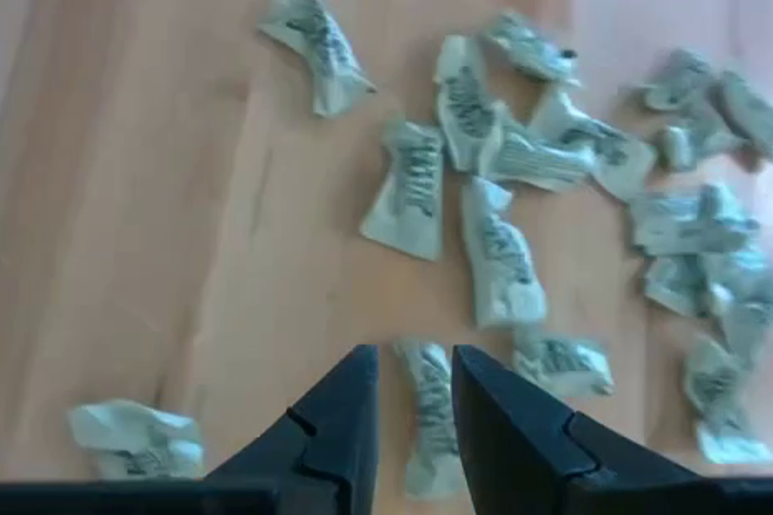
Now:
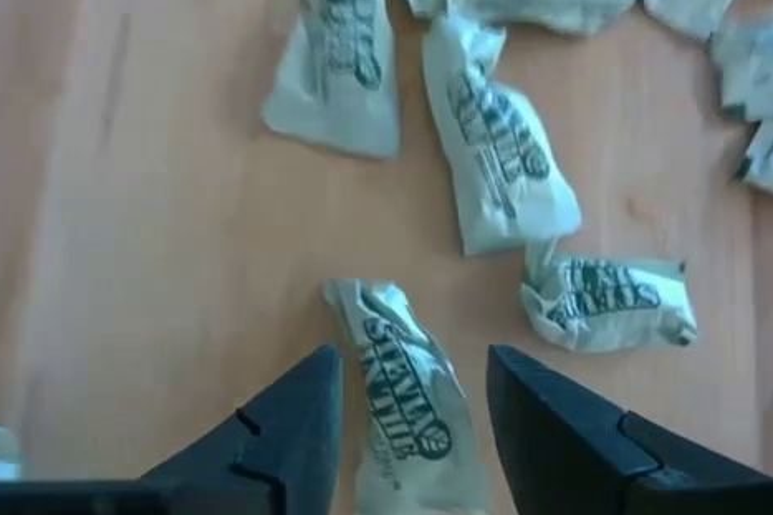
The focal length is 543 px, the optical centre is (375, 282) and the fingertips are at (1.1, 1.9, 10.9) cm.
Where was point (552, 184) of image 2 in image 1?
[533, 288]
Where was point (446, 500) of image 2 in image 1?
[461, 484]
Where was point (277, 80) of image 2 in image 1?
[372, 208]
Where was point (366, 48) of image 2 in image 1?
[429, 193]
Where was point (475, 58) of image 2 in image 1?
[496, 209]
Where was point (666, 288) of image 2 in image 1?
[596, 359]
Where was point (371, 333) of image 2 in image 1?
[426, 375]
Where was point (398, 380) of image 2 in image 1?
[441, 405]
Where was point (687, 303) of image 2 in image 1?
[608, 370]
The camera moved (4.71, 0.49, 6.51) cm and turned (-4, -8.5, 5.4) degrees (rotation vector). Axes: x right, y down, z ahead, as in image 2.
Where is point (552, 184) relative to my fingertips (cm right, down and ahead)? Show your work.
Same point in image 1: (533, 288)
Lens distortion: small
With the camera's turn undone = (533, 288) rotated by (4, 8.5, -5.4) degrees = (624, 230)
Parallax in x = 624 - 552 = 72 px
Pixels from centre = 624 - 375 = 249 px
Depth = (focal length · move right - pixels from centre · move ahead) / parallax = (543 · 4.71 - 249 · 6.51) / 72 = (2557.53 - 1620.99) / 72 = 936.54 / 72 = 13.0 cm
Right of the camera = (x - centre x) · depth / focal length = (552 - 375) · 13.0 / 543 = 4.2 cm
Down from the camera = (y - centre y) · depth / focal length = (184 - 282) · 13.0 / 543 = -2.3 cm
Offset = (right, down, depth) - fingertips = (4.2, -2.3, 13.0) - (1.1, 1.9, 10.9) = (3.1, -4.2, 2.1) cm
Between the fingers? no
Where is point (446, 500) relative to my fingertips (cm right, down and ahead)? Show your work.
Same point in image 1: (461, 484)
Lens distortion: small
With the camera's turn undone = (461, 484) rotated by (4, 8.5, -5.4) degrees = (561, 436)
Parallax in x = 561 - 446 = 115 px
Pixels from centre = 561 - 375 = 186 px
Depth = (focal length · move right - pixels from centre · move ahead) / parallax = (543 · 4.71 - 186 · 6.51) / 115 = (2557.53 - 1210.86) / 115 = 1346.67 / 115 = 11.7 cm
Right of the camera = (x - centre x) · depth / focal length = (446 - 375) · 11.7 / 543 = 1.5 cm
Down from the camera = (y - centre y) · depth / focal length = (500 - 282) · 11.7 / 543 = 4.7 cm
Offset = (right, down, depth) - fingertips = (1.5, 4.7, 11.7) - (1.1, 1.9, 10.9) = (0.4, 2.8, 0.8) cm
Between the fingers? no
